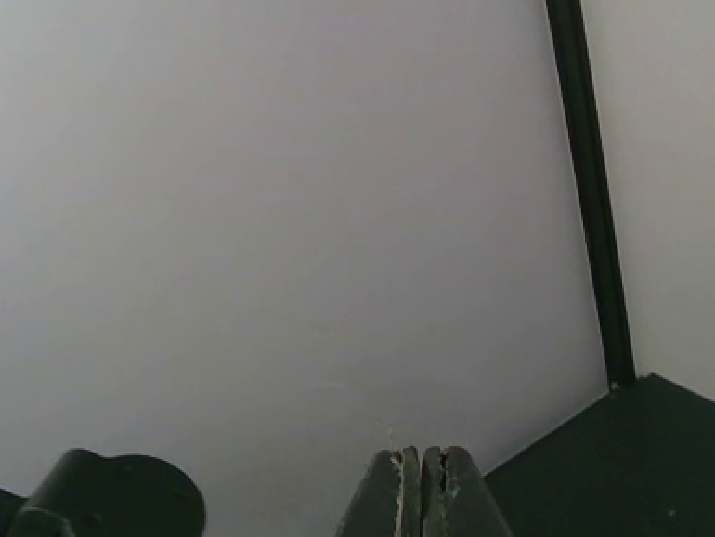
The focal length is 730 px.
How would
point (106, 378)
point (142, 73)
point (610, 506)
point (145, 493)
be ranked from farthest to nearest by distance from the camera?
point (610, 506) > point (106, 378) > point (142, 73) > point (145, 493)

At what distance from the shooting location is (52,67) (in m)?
0.64

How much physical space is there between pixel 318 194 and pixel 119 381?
273 millimetres

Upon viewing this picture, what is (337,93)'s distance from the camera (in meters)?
0.75

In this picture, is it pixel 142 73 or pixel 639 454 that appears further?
pixel 639 454

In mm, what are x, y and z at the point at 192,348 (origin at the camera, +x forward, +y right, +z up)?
(757, -167, -81)

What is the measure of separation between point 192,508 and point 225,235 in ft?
1.47

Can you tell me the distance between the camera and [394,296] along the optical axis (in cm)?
85.0

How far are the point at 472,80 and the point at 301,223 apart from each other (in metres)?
0.26

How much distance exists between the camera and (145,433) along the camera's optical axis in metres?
0.76

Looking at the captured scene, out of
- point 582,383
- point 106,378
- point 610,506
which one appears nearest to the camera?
point 106,378

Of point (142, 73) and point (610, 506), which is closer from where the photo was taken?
point (142, 73)

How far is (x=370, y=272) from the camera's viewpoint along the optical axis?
0.83 m

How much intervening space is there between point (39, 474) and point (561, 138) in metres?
0.69

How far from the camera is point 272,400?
2.672 ft

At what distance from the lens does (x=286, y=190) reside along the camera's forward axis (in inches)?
29.81

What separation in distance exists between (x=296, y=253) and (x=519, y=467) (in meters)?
0.41

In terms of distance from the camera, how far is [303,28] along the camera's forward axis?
28.39 inches

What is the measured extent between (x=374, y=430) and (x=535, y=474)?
21.1 cm

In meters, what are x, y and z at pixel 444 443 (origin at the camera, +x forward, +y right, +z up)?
(0.944, 0.114, -0.224)

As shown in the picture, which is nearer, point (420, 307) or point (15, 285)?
point (15, 285)

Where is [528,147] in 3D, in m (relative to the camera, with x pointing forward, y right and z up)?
(0.883, 0.212, 0.149)

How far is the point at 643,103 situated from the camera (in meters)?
0.81
